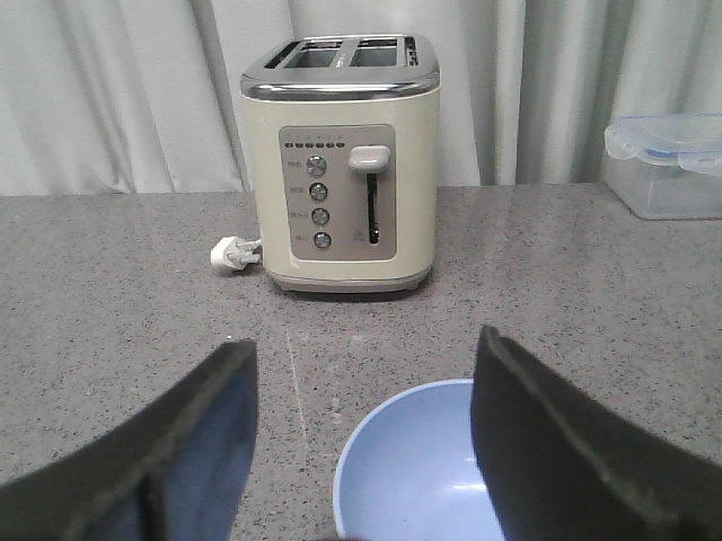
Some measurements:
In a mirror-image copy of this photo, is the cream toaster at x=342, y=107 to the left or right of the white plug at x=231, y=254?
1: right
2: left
2
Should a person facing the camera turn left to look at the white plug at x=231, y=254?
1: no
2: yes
1
